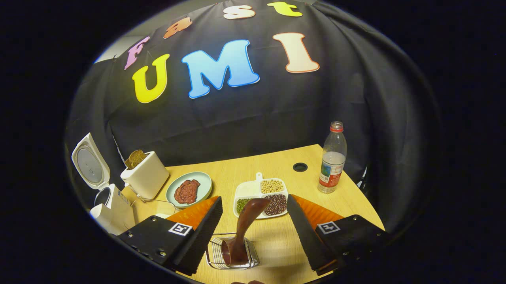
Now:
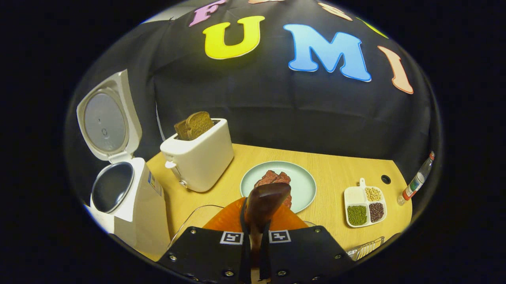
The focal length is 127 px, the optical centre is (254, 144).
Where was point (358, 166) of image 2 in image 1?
[267, 162]
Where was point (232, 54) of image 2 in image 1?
[153, 97]
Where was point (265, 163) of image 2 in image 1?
[183, 176]
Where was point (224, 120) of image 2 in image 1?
[152, 152]
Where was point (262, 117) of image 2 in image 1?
[183, 141]
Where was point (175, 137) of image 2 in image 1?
[127, 168]
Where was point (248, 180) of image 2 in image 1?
[172, 189]
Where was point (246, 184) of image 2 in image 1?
[171, 192]
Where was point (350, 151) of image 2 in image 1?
[262, 150]
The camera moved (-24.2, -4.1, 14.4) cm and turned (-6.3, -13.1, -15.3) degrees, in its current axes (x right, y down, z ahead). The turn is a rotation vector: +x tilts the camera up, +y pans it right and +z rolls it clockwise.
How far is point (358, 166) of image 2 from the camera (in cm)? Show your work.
Match in image 1: (267, 162)
Lens distortion: too large to triangulate
Depth by eye ≈ 35.1 cm
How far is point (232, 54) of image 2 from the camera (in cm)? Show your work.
Match in image 1: (153, 97)
Lens distortion: too large to triangulate
Depth by eye ≈ 40.5 cm
